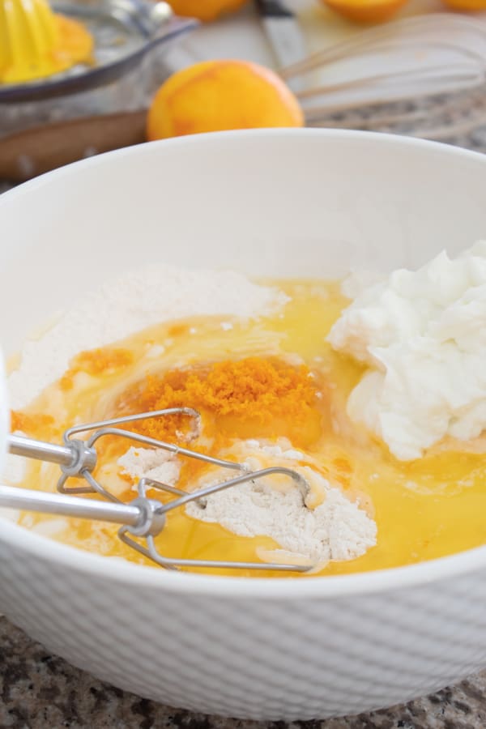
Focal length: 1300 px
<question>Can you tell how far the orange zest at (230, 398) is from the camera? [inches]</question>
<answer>20.6 in</answer>
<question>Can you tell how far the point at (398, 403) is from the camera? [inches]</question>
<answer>20.0 in</answer>
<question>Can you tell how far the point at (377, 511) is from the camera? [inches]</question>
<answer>19.3 in</answer>
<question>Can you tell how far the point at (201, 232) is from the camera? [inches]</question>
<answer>23.1 in</answer>
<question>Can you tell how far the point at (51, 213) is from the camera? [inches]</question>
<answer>21.5 in</answer>
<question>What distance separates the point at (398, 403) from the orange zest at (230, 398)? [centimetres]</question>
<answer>6.7 cm</answer>
